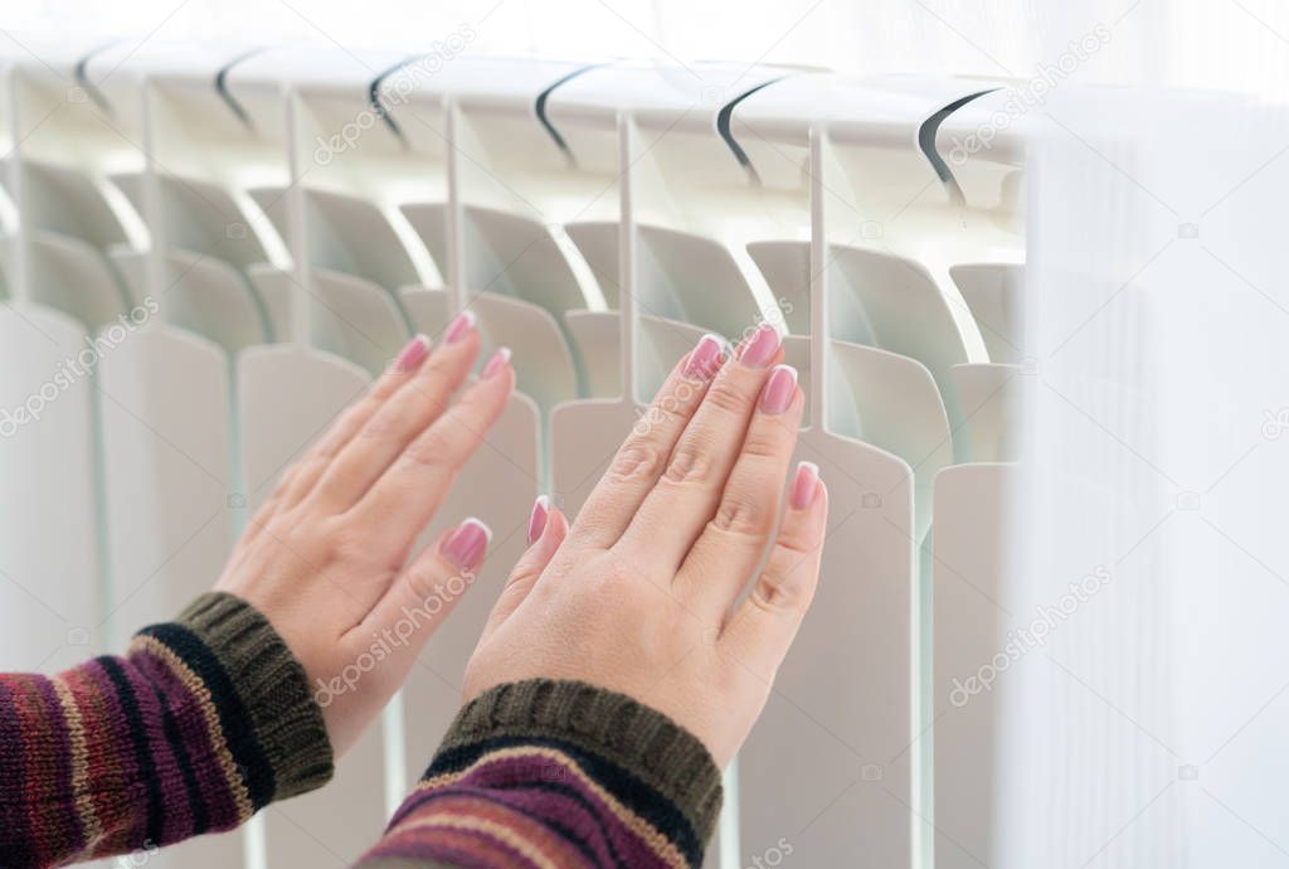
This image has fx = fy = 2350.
1. Distance of the striped knit cuff seen at [598, 744] from the lens?
(A) 131.1cm (B) 88.7cm
(B) 88.7cm
2. Distance, the point at [1209, 480] to the striped knit cuff seen at [598, 744]?
(A) 25.4cm (B) 13.1cm
(A) 25.4cm
3. is the point at [54, 88] behind the point at [1022, 1] depth-wise
(A) Yes (B) No
(A) Yes
4. How far does the point at [1251, 466] lie from the point of view of this shot?
(A) 89.6cm (B) 42.0cm (C) 191.5cm (D) 19.6cm
(A) 89.6cm
5. Determine whether the point at [1209, 480] is positioned at a distance of less than 200cm from the camera.
(A) Yes (B) No
(A) Yes
